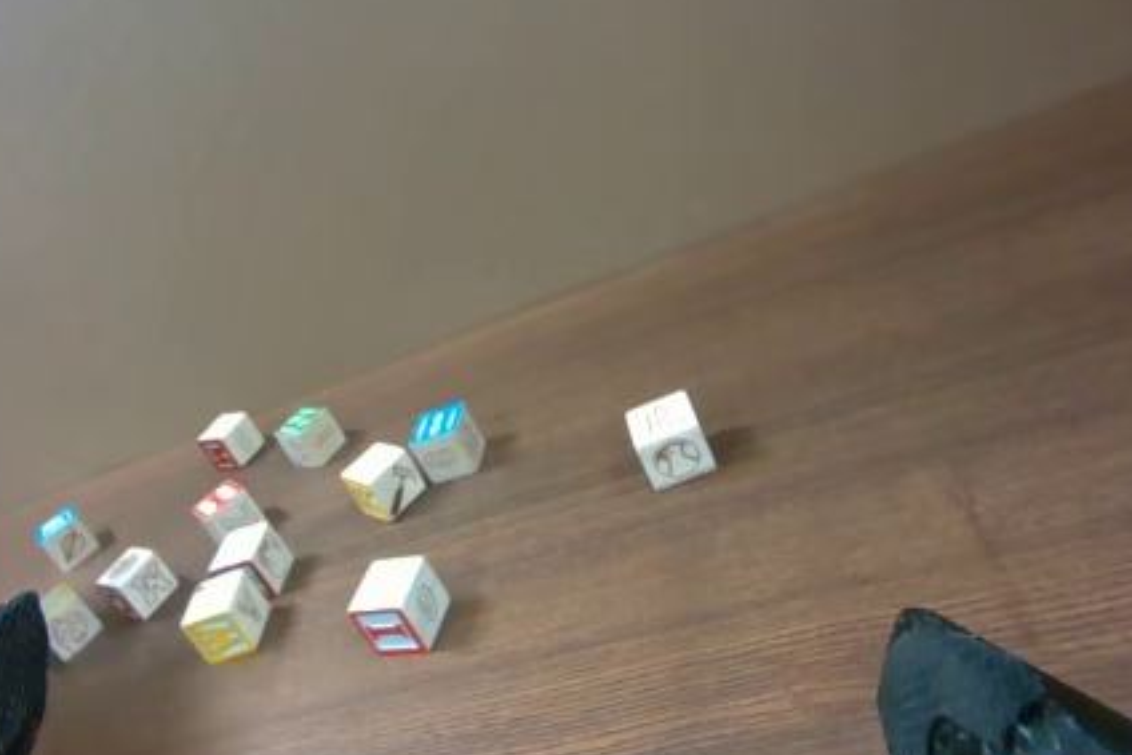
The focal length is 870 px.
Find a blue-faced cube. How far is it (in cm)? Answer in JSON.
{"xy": [447, 441], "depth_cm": 47.4}
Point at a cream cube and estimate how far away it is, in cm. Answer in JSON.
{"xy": [399, 609], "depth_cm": 36.5}
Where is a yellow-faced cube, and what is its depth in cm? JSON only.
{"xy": [225, 614], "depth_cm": 42.4}
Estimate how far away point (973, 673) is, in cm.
7.8
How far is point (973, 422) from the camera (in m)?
0.344
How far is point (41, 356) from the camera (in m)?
0.712
